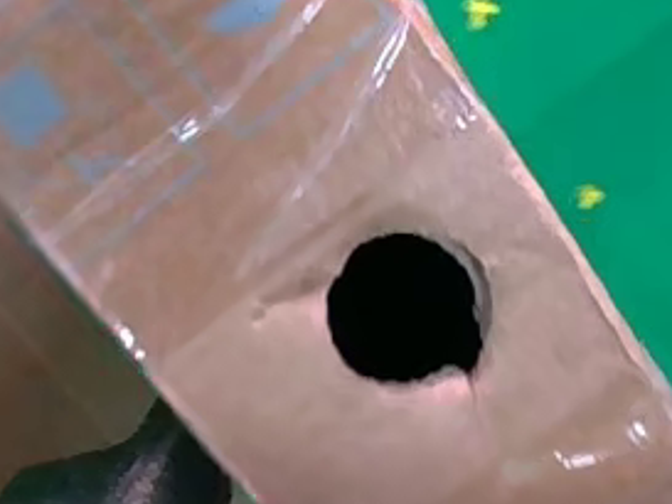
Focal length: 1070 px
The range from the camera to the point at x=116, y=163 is 12 centimeters.
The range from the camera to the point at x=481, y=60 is 36 centimeters.
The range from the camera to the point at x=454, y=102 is 11 centimeters.
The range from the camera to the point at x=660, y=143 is 37 centimeters.
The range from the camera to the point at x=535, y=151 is 37 centimeters.
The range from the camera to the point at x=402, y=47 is 11 centimeters.
